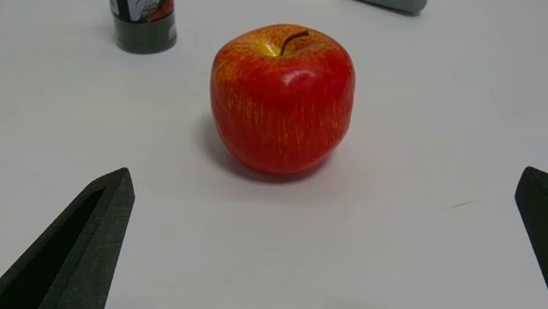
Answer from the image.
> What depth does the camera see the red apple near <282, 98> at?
Maybe 9.4 in.
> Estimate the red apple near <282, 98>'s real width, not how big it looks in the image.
2.9 in, roughly.
